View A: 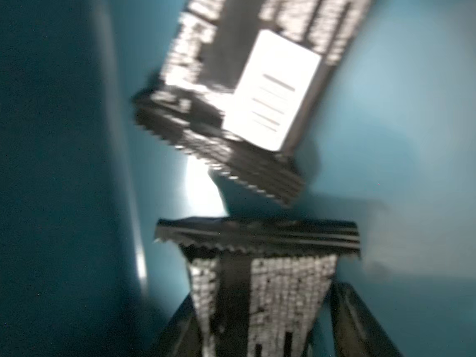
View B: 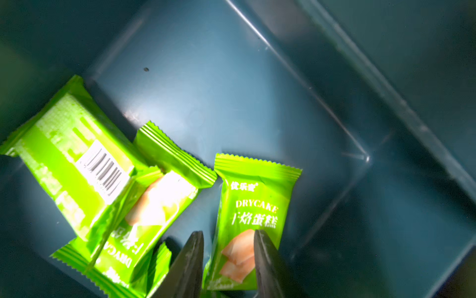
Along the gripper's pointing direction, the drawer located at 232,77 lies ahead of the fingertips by 6.0 centimetres.
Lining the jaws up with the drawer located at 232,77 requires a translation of 0.1 centimetres to the left and 7.7 centimetres up.
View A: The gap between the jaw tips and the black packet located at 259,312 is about 2.0 centimetres.
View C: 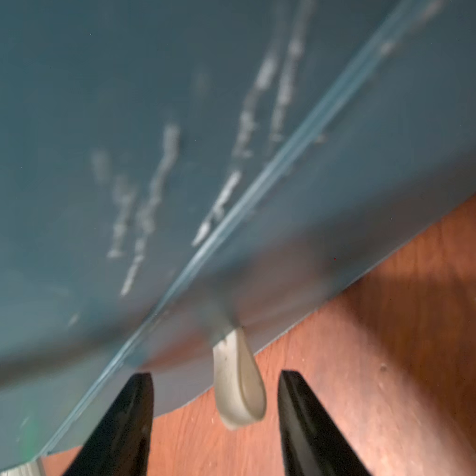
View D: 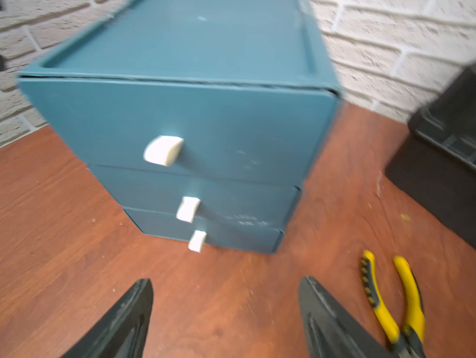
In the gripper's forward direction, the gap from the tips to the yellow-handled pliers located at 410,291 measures 8.9 centimetres.
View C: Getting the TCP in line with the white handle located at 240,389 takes 0.5 centimetres to the right and 0.6 centimetres up.
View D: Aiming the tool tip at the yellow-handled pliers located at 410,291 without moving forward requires 20.8 centimetres to the right and 12.4 centimetres down.
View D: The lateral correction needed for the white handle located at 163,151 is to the left.
